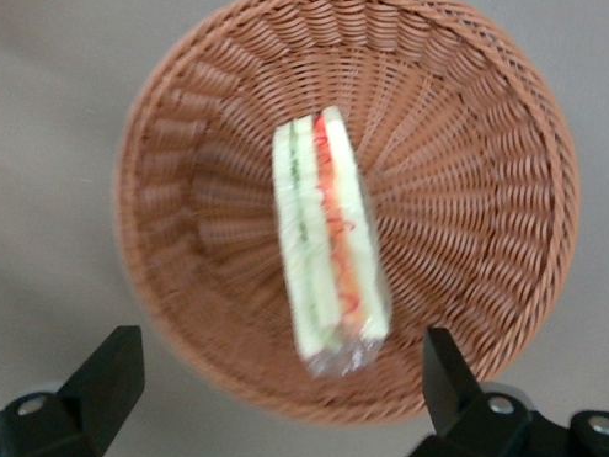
Prompt: Can I get the width of the sandwich?
Response: 5.3 cm

Prompt: How long would the sandwich be if I held it up to a ruler?
Response: 15.5 cm

Prompt: Say which is more distant from the camera: the sandwich or the basket.
Response: the basket

